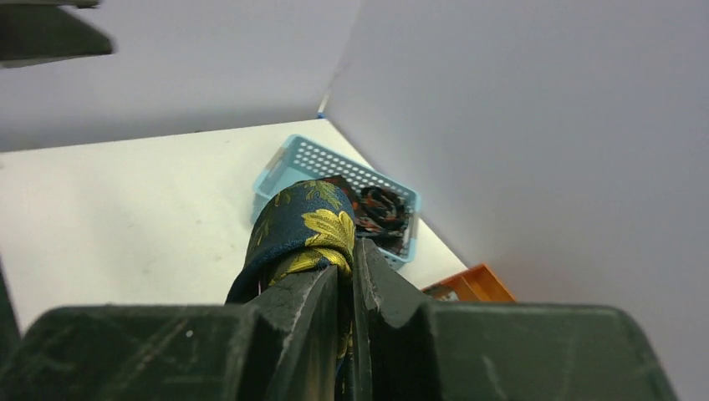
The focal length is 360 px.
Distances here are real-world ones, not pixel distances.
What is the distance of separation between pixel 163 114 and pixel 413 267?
584 millimetres

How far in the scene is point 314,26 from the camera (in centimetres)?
79.5

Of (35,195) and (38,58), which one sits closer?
(38,58)

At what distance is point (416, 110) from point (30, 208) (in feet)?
2.283

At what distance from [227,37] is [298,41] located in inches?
6.55

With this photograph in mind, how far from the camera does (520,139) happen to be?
654 millimetres

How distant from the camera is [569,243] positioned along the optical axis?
635 millimetres

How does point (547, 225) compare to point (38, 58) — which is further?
point (547, 225)

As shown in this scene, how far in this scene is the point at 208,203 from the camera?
0.639 m

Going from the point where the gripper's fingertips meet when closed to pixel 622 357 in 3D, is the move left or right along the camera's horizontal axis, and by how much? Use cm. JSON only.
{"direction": "right", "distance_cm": 2.6}

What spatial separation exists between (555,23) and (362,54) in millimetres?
425

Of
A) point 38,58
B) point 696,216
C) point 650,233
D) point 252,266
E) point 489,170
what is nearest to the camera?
point 252,266

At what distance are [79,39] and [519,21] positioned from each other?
62.1 centimetres

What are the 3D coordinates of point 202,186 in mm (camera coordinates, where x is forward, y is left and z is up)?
(661, 272, 24)

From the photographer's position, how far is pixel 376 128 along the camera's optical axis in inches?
35.00

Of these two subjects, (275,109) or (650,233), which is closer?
(650,233)

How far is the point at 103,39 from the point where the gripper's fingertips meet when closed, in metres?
0.270

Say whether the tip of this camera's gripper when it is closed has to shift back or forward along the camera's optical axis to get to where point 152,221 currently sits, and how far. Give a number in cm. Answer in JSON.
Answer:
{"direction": "forward", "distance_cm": 42.1}

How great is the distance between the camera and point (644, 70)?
509 millimetres

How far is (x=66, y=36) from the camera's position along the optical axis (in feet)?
0.877

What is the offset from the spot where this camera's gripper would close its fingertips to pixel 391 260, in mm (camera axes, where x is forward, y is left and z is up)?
(464, -70, -83)

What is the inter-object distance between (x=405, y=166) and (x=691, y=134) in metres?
0.497

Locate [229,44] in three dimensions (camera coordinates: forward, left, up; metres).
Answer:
(0.700, 0.237, 0.301)

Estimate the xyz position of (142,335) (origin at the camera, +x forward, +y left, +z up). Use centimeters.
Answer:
(3.2, 1.8, -1.2)

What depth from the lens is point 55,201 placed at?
53.0cm

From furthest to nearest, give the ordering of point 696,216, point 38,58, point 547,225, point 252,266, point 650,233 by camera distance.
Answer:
point 547,225, point 650,233, point 696,216, point 38,58, point 252,266

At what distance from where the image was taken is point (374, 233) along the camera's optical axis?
0.633m
